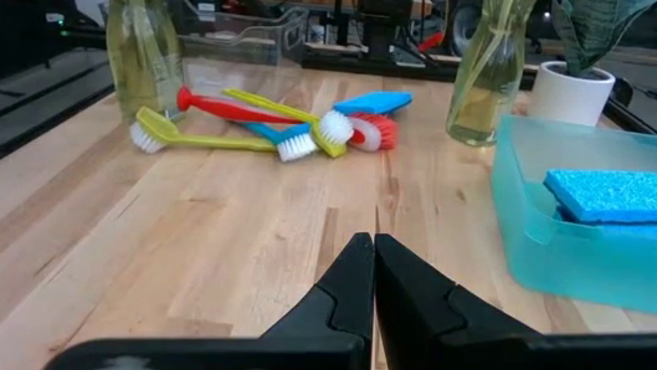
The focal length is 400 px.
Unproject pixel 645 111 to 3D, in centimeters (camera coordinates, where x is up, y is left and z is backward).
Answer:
(62.6, -268.3, -329.5)

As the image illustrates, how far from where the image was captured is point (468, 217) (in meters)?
0.363

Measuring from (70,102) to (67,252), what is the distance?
309 mm

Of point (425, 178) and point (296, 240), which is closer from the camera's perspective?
point (296, 240)

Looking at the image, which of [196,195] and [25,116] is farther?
[25,116]

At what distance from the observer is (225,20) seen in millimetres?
577

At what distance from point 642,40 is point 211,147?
605.6 centimetres

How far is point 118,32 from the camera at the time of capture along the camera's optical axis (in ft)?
1.401

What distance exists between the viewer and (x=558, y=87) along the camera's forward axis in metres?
0.525

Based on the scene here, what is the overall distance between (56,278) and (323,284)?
0.896 ft

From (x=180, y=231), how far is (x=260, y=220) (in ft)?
0.206

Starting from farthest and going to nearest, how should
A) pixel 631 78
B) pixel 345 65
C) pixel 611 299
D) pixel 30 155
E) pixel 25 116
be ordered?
pixel 631 78, pixel 25 116, pixel 345 65, pixel 30 155, pixel 611 299

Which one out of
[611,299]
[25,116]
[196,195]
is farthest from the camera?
[25,116]

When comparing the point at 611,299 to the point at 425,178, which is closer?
the point at 611,299

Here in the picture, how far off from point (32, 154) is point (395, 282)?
453mm

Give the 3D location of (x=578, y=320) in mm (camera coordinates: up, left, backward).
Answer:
(-92, -170, -266)

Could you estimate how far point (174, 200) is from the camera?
359mm

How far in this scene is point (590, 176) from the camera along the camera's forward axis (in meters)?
0.339

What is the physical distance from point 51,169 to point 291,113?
9.51 inches

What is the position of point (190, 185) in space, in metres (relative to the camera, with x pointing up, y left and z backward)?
(-0.001, 0.127, -0.379)

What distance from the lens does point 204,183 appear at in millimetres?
385

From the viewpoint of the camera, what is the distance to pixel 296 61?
2.070ft

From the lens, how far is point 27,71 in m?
3.165
